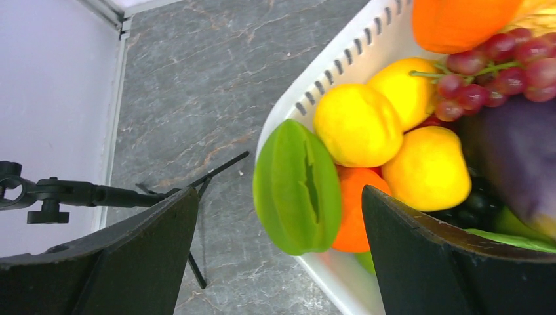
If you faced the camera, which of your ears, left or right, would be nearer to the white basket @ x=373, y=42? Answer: Left
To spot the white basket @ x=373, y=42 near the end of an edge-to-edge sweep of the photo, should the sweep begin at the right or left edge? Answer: Left
